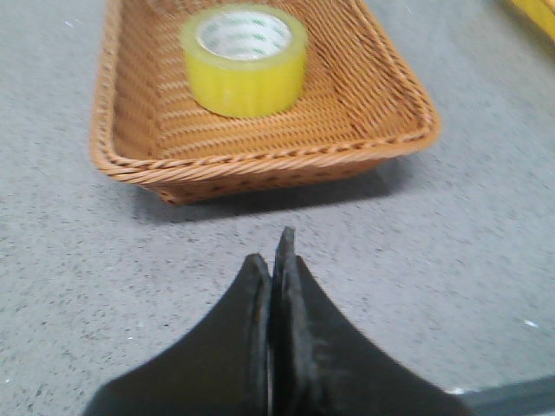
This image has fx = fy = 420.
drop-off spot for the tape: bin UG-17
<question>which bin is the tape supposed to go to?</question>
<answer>bin UG-17</answer>
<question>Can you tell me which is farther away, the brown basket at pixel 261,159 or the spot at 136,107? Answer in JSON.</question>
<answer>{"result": "spot at 136,107"}</answer>
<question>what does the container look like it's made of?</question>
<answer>it looks like woven wicker or something similar.</answer>
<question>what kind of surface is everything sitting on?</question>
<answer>it's a grey speckled surface, like a countertop or tabletop.</answer>
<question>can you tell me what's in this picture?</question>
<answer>a brown woven basket with a roll of yellow tape in it sits on a speckled grey surface, with dark gripper tips at the bottom and a bit of something yellow in the top right corner.</answer>
